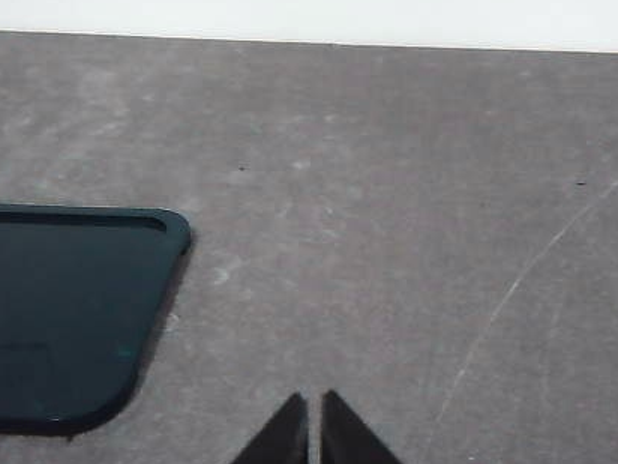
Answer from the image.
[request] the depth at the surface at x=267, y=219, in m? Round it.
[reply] 0.41 metres
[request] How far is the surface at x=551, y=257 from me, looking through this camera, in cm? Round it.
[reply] 37 centimetres
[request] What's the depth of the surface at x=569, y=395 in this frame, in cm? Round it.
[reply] 29 centimetres
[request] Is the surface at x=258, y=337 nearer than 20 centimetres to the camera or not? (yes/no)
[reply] no
